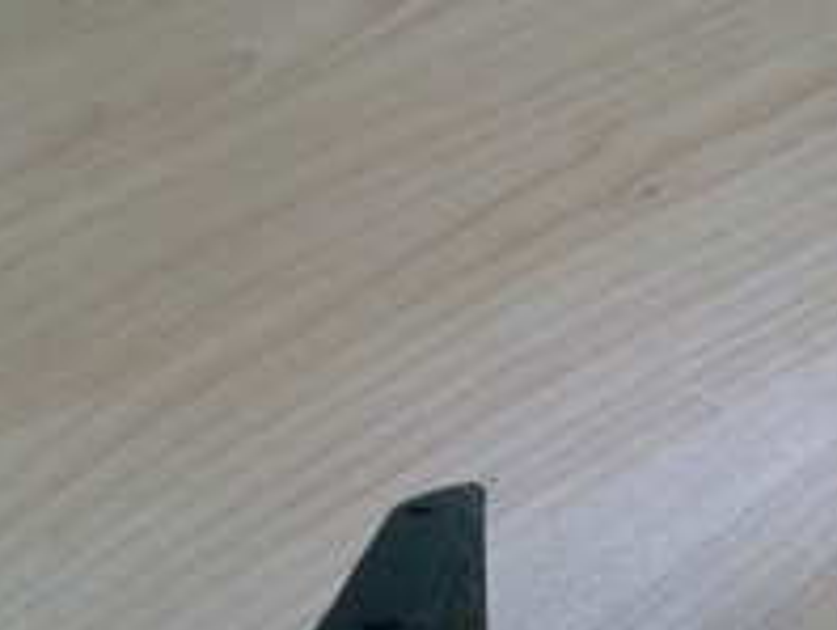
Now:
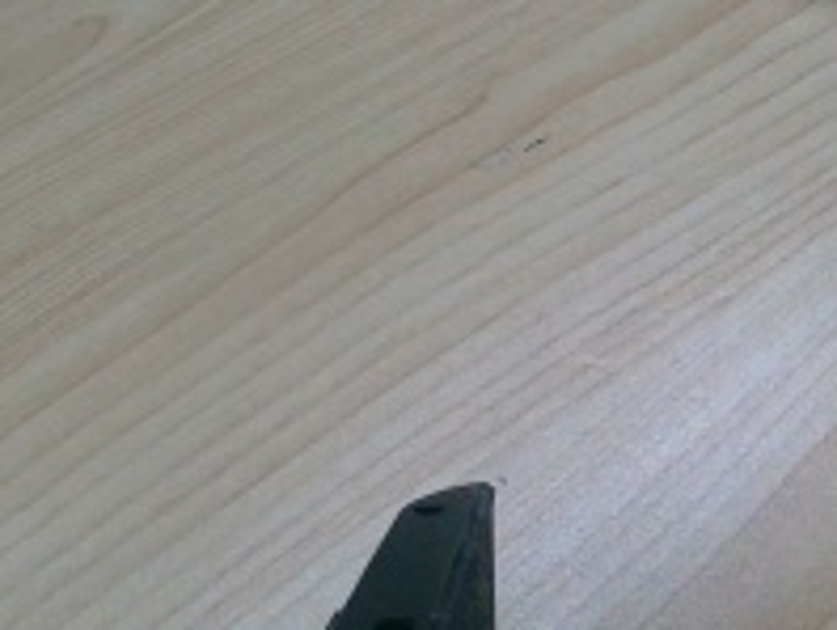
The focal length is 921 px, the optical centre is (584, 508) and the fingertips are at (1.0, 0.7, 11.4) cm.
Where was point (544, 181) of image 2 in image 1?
[656, 226]
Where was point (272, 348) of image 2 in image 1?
[400, 361]
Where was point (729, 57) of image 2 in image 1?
[830, 124]
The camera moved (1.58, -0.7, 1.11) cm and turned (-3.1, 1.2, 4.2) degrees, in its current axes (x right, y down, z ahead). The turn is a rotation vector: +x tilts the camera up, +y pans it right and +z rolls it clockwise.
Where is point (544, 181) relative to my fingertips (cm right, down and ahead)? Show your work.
Match in image 1: (656, 226)
Lens distortion: small
With the camera's turn undone = (656, 226) rotated by (3.1, -1.2, -4.2) degrees = (615, 167)
Parallax in x = 615 - 544 = 71 px
Pixels from centre = 615 - 584 = 31 px
Depth = (focal length * move right - pixels from centre * move ahead) / parallax = (921 * 1.58 - 31 * 1.11) / 71 = (1455.18 - 34.41) / 71 = 1420.77 / 71 = 20.0 cm
Right of the camera = (x - centre x) * depth / focal length = (544 - 584) * 20.0 / 921 = -0.9 cm
Down from the camera = (y - centre y) * depth / focal length = (181 - 508) * 20.0 / 921 = -7.1 cm
Offset = (right, down, depth) - fingertips = (-0.9, -7.1, 20.0) - (1.0, 0.7, 11.4) = (-1.9, -7.8, 8.6) cm
If I closed now, would that point be between the fingertips? no
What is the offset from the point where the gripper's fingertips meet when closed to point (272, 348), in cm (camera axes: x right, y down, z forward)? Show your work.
Match in image 1: (400, 361)
Lens distortion: small
With the camera's turn undone = (400, 361) rotated by (3.1, -1.2, -4.2) degrees = (366, 324)
Parallax in x = 366 - 272 = 94 px
Pixels from centre = 366 - 584 = -218 px
Depth = (focal length * move right - pixels from centre * move ahead) / parallax = (921 * 1.58 - (-218) * 1.11) / 94 = (1455.18 - (-241.98)) / 94 = 1697.16 / 94 = 18.1 cm
Right of the camera = (x - centre x) * depth / focal length = (272 - 584) * 18.1 / 921 = -6.1 cm
Down from the camera = (y - centre y) * depth / focal length = (348 - 508) * 18.1 / 921 = -3.1 cm
Offset = (right, down, depth) - fingertips = (-6.1, -3.1, 18.1) - (1.0, 0.7, 11.4) = (-7.1, -3.8, 6.7) cm
If I closed now, would that point be between the fingertips? no
